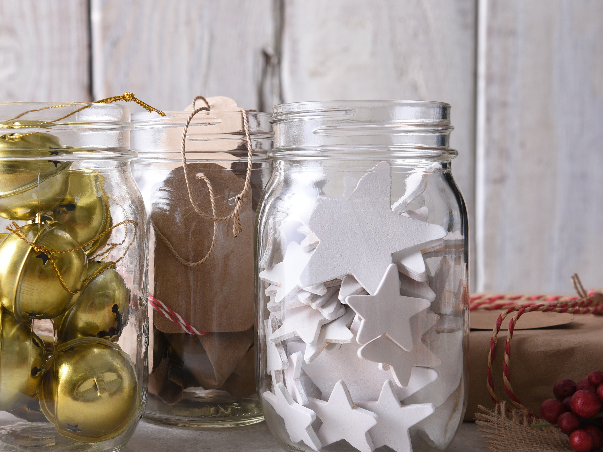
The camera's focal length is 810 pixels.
> Width of the glass mason jar at (362, 279) greater than 20cm? Yes or no?
no
> For my depth test, please say which of the jar filled with gold bells at (42, 277) and the jar filled with brown tags at (201, 259) is the farther object.
That's the jar filled with brown tags.
> how long the glass mason jar at (362, 279) is?
I'd say 16.4cm.
> Distance between the jar filled with gold bells at (42, 277) and the glass mason jar at (362, 279) please
About 14.3cm, straight-line.
